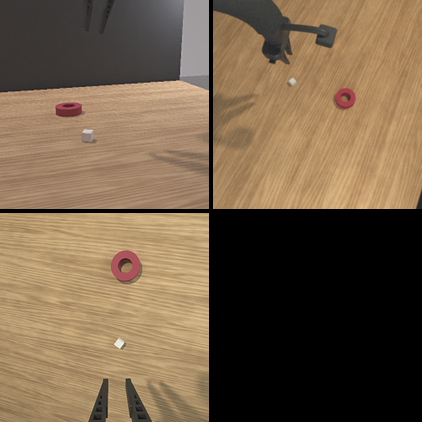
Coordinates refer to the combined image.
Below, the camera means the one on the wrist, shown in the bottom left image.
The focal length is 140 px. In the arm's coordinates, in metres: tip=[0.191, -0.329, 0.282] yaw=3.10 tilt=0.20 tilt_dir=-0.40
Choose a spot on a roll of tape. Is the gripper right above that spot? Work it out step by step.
Roll of tape: pixel (122, 258)
Where the gripper would land: (128, 338)
Gap right in the picture ≈ -0.013 m
Gap up in the picture ≈ 0.187 m
Picture right, in the arm's axes = (cos(yaw), sin(yaw)) = (cos(3.10), sin(3.10)) = (-0.999, 0.042)
Picture up, in the arm's axes = (-sin(yaw), cos(yaw)) = (-0.042, -0.999)
Move = gap right × picture right + gap up × picture up = -0.013 × (-0.999, 0.042) + 0.187 × (-0.042, -0.999) = (0.005, -0.187) m
New position = tip + move = (0.191, -0.329) + (0.005, -0.187) = (0.196, -0.516) m
Distance to move = √(0.005² + (-0.187)²) = 0.187 m
Lined up (within 0.02 m)? 0.187 ≥ 0.02, so no
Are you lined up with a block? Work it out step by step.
Block: pixel (119, 342)
Where the gripper would land: (128, 338)
Gap right in the picture ≈ -0.020 m
Gap up in the picture ≈ -0.006 m
Picture right, in the arm's axes = (cos(yaw), sin(yaw)) = (cos(3.10), sin(3.10)) = (-0.999, 0.042)
Picture up, in the arm's axes = (-sin(yaw), cos(yaw)) = (-0.042, -0.999)
Move = gap right × picture right + gap up × picture up = -0.020 × (-0.999, 0.042) + (-0.006) × (-0.042, -0.999) = (0.020, 0.005) m
New position = tip + move = (0.191, -0.329) + (0.020, 0.005) = (0.211, -0.324) m
Distance to move = √(0.020² + 0.005²) = 0.021 m
Lined up (within 0.02 m)? 0.021 ≥ 0.02, so no
